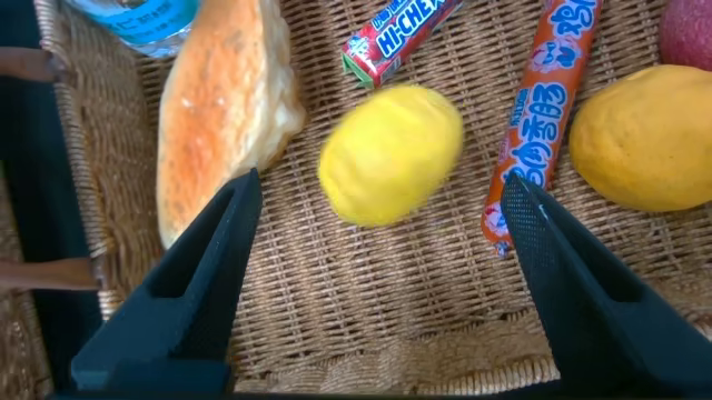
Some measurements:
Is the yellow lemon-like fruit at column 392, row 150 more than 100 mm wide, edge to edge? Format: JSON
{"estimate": false}

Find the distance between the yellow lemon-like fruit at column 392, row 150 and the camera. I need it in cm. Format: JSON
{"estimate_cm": 17.1}

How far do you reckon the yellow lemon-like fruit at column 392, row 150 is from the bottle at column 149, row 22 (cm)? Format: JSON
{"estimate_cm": 15.4}

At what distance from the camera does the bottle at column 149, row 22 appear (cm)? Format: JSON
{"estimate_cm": 19.8}

